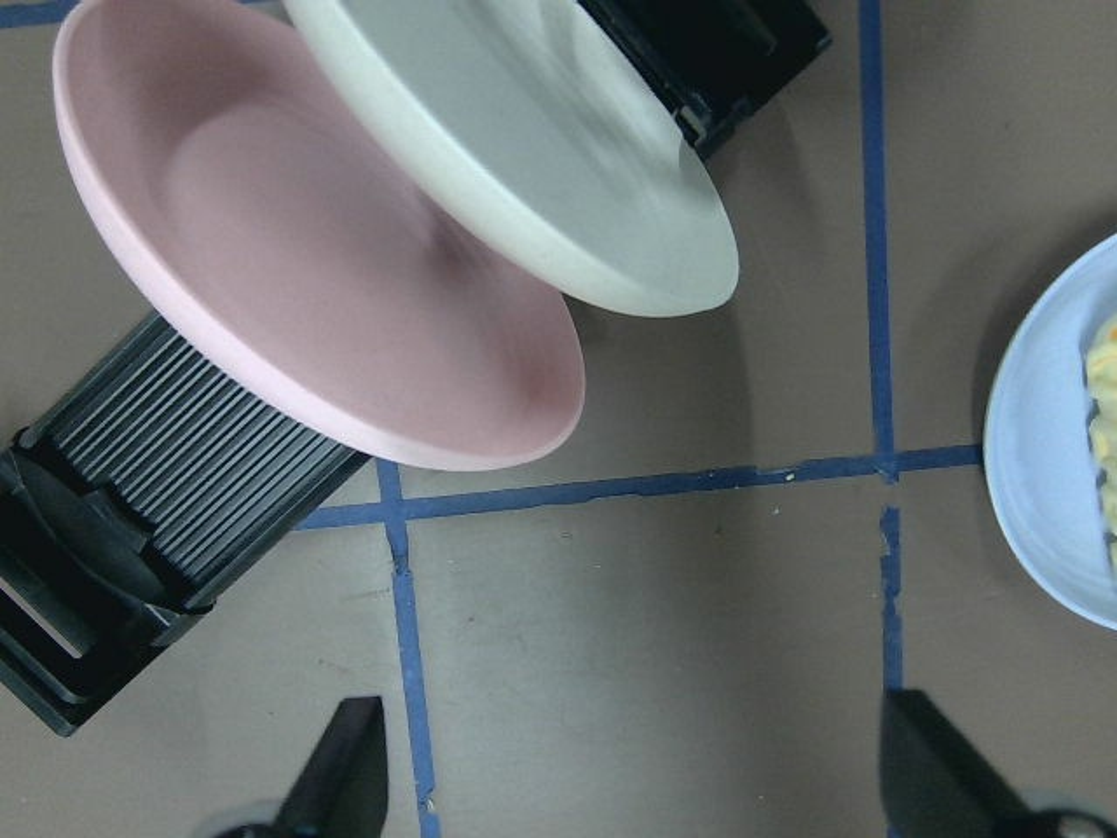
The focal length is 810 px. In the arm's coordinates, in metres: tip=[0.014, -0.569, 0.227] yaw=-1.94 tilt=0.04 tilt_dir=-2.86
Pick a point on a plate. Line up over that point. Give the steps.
Plate: pixel (246, 201)
Spot straight below the gripper: (577, 475)
Offset right in the image ≈ -0.110 m
Offset up in the image ≈ 0.115 m
Image right, in the arm's axes = (cos(yaw), sin(yaw)) = (cos(-1.94), sin(-1.94)) = (-0.361, -0.933)
Image up, in the arm's axes = (-sin(yaw), cos(yaw)) = (0.933, -0.361)
Move = offset right × image right + offset up × image up = -0.110 × (-0.361, -0.933) + 0.115 × (0.933, -0.361) = (0.147, 0.061) m
New position = tip + move = (0.014, -0.569) + (0.147, 0.061) = (0.161, -0.508) m
Length of the move = √(0.147² + 0.061²) = 0.159 m
Lined up before moving (within 0.02 m)? 0.159 ≥ 0.02, so no
